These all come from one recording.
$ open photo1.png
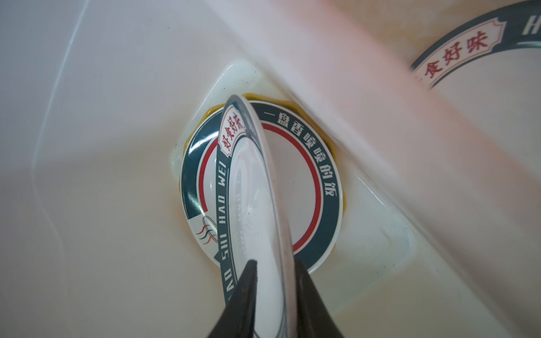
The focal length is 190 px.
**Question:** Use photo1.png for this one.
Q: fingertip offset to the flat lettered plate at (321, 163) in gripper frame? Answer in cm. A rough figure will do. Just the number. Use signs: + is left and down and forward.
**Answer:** -5, -1, +9

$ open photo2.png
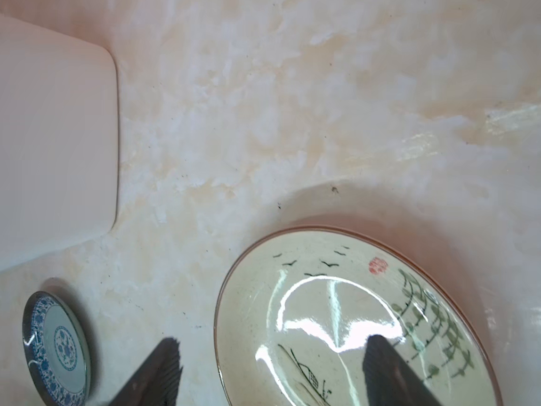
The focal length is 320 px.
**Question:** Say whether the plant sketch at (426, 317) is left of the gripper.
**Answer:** No.

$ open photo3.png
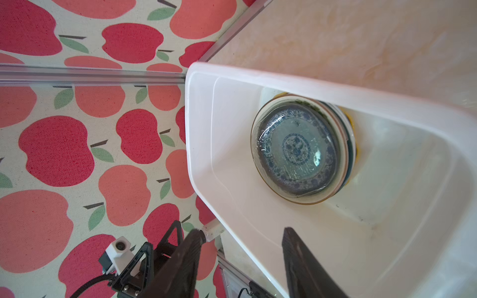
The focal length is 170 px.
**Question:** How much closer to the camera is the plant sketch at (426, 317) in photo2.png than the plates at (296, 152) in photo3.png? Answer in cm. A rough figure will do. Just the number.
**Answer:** 11

